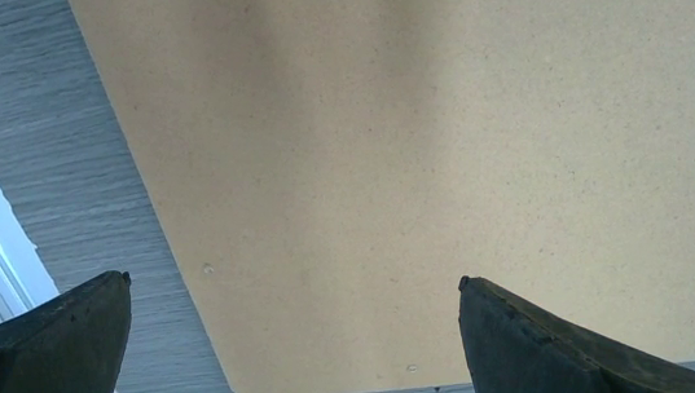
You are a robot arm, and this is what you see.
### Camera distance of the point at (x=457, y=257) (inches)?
About 9.7in

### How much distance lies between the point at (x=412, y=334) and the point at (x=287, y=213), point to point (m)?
About 0.087m

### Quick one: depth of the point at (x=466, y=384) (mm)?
About 289mm

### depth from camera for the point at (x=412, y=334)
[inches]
About 10.6in

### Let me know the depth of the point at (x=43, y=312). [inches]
About 4.2in

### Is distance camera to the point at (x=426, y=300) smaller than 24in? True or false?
True

